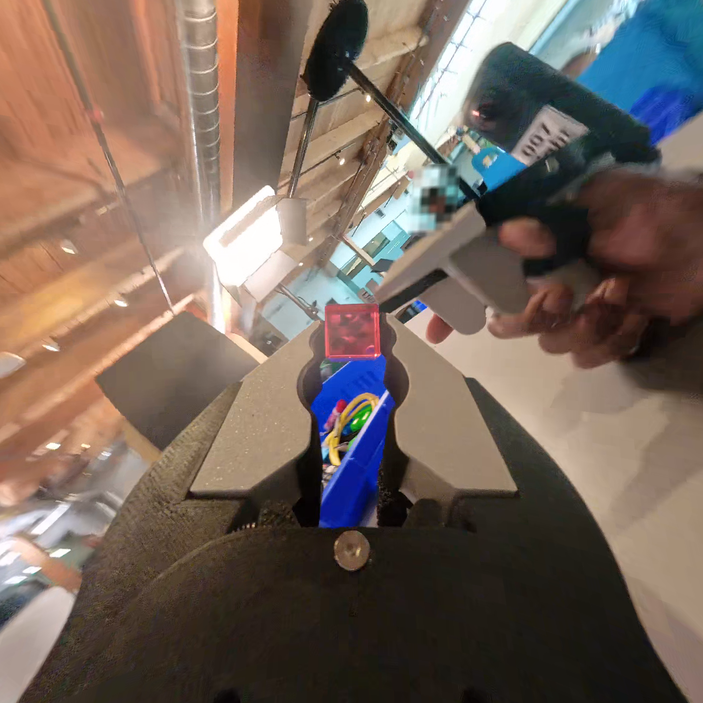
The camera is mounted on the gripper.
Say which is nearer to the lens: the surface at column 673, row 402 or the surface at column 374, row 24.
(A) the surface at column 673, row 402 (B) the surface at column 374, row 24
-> A
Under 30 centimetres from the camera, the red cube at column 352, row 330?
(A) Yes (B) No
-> A
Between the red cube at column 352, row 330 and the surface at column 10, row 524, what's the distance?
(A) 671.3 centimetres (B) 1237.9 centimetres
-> A
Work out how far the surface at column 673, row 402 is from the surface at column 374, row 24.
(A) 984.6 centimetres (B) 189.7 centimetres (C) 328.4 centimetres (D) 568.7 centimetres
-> D
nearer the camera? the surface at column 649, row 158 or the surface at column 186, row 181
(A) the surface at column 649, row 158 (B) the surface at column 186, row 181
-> A
